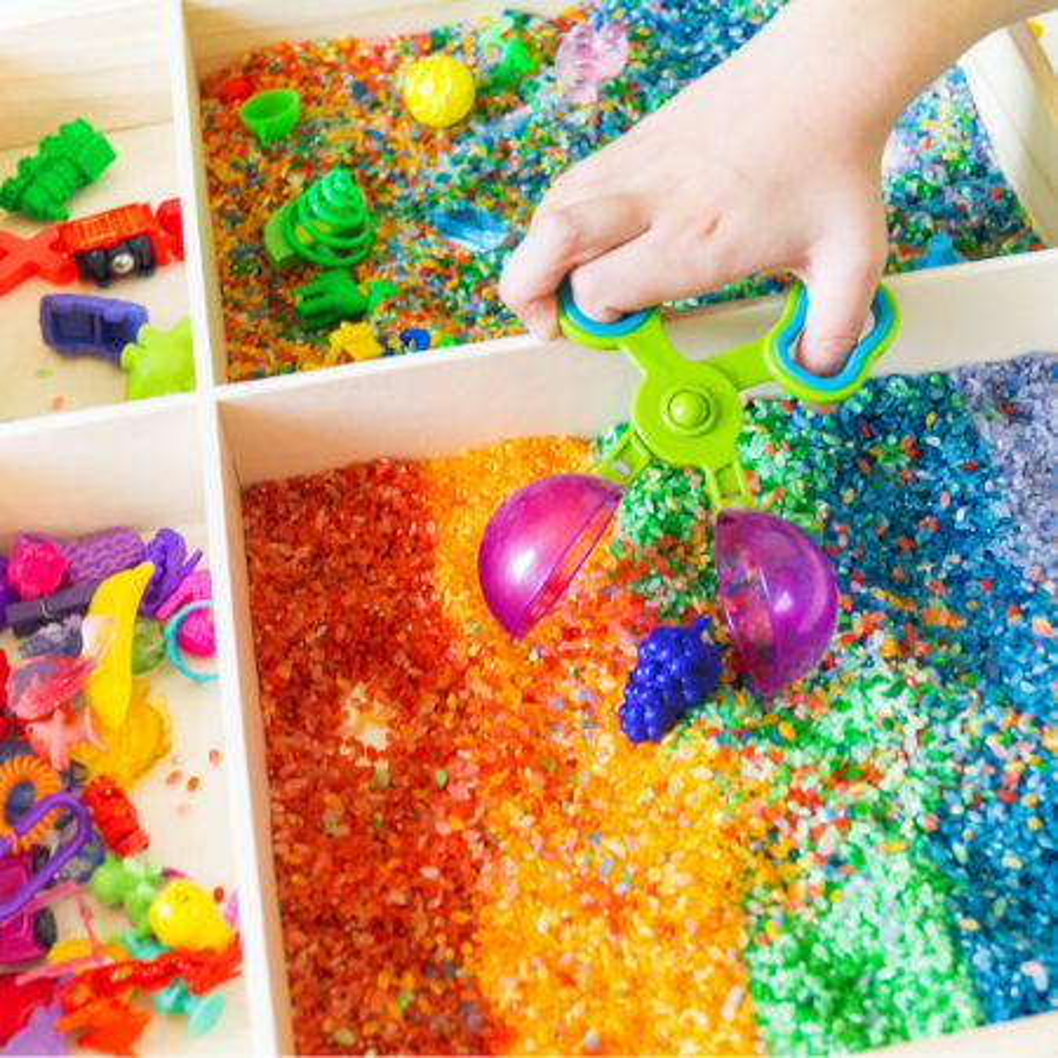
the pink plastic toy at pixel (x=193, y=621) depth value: 0.569 metres
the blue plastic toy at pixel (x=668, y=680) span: 0.039 metres
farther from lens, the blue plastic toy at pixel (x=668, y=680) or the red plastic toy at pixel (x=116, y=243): The red plastic toy
